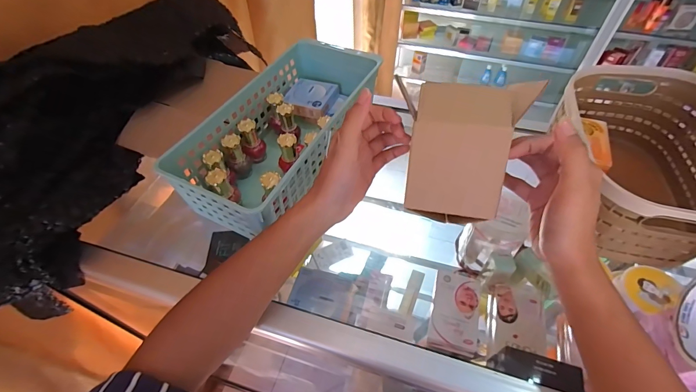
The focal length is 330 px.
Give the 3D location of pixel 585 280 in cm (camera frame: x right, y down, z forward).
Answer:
(17.9, 6.3, 25.2)

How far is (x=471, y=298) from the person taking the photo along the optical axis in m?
0.54

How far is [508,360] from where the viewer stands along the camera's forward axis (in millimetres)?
419

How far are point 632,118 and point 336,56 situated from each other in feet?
1.33

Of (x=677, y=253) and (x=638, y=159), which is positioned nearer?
(x=677, y=253)

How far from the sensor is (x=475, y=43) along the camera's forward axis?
1.59 m

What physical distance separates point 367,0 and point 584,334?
4.028 ft

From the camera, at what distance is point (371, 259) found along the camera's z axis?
82.7cm

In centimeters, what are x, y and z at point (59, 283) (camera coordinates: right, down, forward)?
(-32.1, 9.7, 37.2)

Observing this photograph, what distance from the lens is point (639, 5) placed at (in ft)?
4.38

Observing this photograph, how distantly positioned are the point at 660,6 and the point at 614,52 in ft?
0.69

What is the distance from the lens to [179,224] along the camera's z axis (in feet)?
2.13

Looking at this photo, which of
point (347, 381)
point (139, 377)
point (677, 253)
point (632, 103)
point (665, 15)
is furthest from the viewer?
point (665, 15)

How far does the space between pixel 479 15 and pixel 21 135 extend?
5.593 ft

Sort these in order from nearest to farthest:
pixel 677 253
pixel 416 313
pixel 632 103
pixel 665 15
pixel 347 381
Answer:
pixel 677 253
pixel 632 103
pixel 416 313
pixel 347 381
pixel 665 15

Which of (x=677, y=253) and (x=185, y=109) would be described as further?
(x=185, y=109)

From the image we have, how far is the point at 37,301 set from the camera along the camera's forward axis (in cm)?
39.9

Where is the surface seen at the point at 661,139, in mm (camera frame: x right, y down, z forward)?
(395, -71, 421)

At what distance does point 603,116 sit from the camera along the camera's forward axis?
443 mm

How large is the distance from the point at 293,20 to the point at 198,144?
0.48 meters

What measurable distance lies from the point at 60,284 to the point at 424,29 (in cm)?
174.7

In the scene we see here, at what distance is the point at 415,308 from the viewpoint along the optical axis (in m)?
0.76

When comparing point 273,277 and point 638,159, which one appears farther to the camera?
point 638,159
